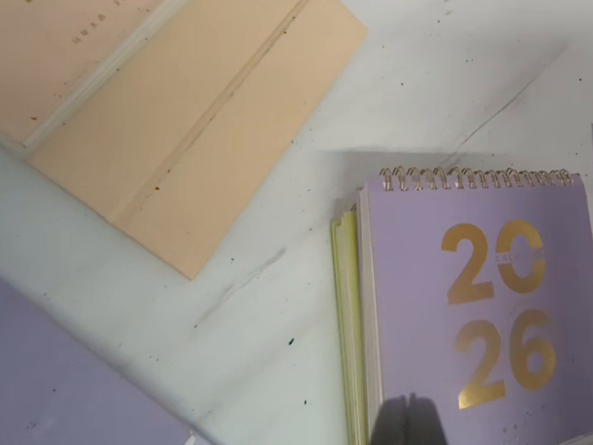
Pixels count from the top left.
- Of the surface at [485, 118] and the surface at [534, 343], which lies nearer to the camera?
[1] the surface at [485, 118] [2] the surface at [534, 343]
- [2] the surface at [534, 343]
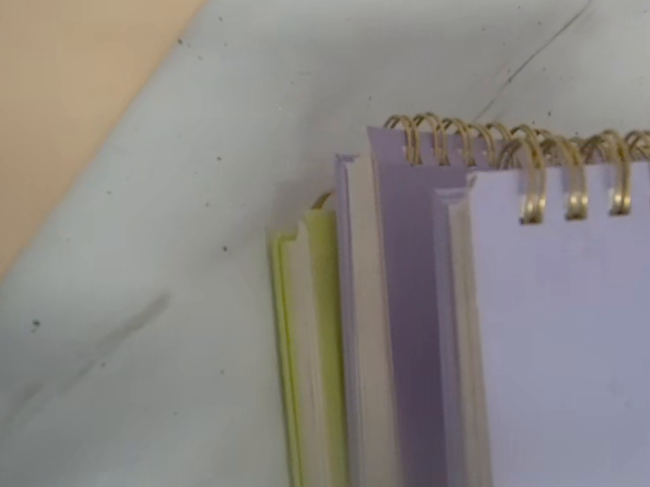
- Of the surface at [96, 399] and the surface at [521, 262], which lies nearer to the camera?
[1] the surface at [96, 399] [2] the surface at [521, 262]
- [2] the surface at [521, 262]
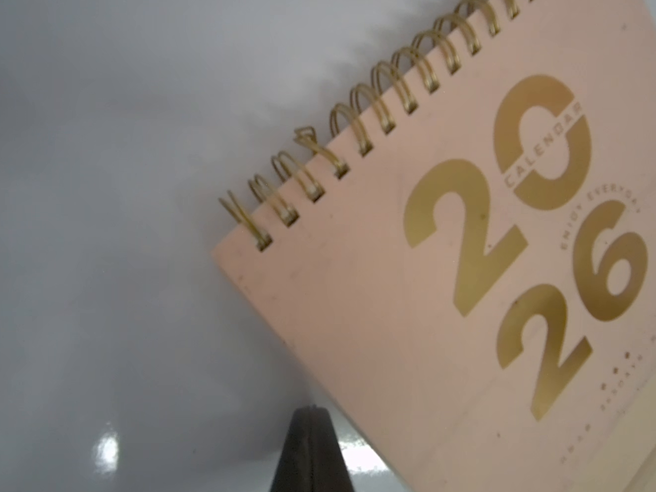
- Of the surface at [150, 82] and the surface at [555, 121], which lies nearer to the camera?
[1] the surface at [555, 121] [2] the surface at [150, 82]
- [2] the surface at [150, 82]
